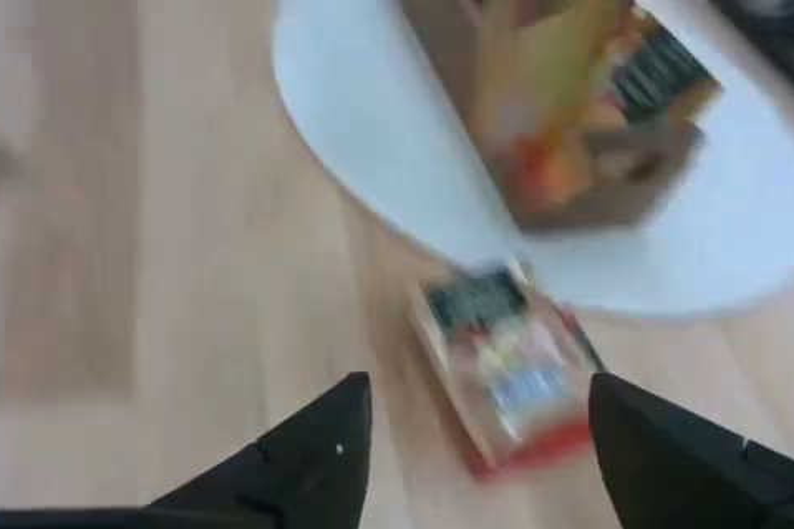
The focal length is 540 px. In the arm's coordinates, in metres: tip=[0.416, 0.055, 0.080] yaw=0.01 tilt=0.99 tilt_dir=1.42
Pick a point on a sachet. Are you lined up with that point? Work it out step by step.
Sachet: at (504, 359)
Where the gripper would land if lowered straight down: (394, 509)
Gap right in the picture ≈ 0.040 m
Gap up in the picture ≈ 0.057 m
Picture right, in the arm's axes = (cos(yaw), sin(yaw)) = (cos(0.01), sin(0.01)) = (1.000, 0.010)
Picture up, in the arm's axes = (-sin(yaw), cos(yaw)) = (-0.010, 1.000)
Move = gap right × picture right + gap up × picture up = 0.040 × (1.000, 0.010) + 0.057 × (-0.010, 1.000) = (0.039, 0.057) m
Target = tip + move = (0.416, 0.055) + (0.039, 0.057) = (0.455, 0.112) m
Distance to move = √(0.039² + 0.057²) = 0.069 m
Lined up (within 0.02 m)? 0.069 ≥ 0.02, so no
